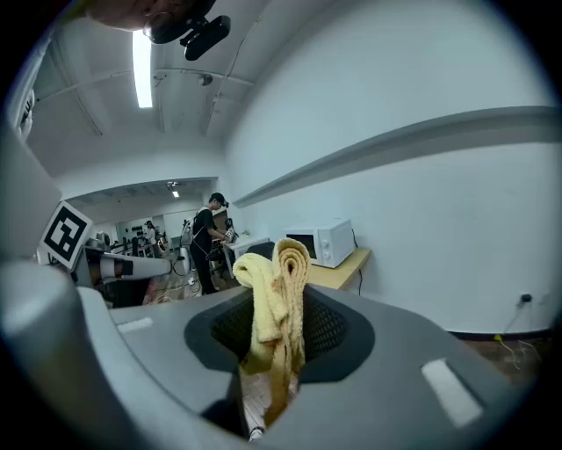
Of point column 317, row 189 and point column 343, row 170, which sits deeper in the scene?
=> point column 317, row 189
Find the depth of point column 301, row 148. [m] Round it.
=> 1.1
Out of point column 274, row 171 and point column 229, row 112, which one is the farther away?
=> point column 229, row 112
Is point column 259, row 152 less than 1 m from the camera? (yes/no)
=> No
I want to know how far point column 259, row 152 is from point column 343, row 170. [m] Round it.
=> 1.1
does point column 262, row 300 exceed 0.2 m in distance from the camera
(yes/no)
=> No
